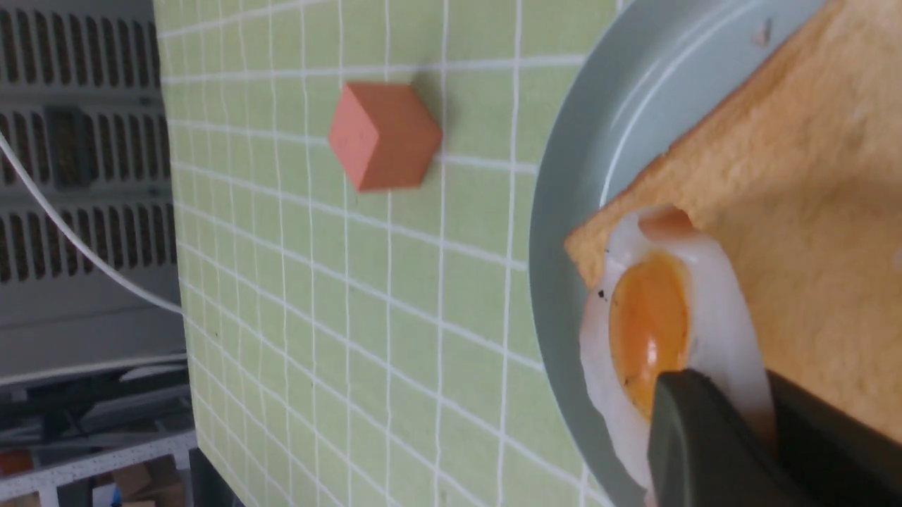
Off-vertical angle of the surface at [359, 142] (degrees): 87
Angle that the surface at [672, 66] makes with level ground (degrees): 10
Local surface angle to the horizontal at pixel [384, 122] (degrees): 87
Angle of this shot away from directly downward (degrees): 53
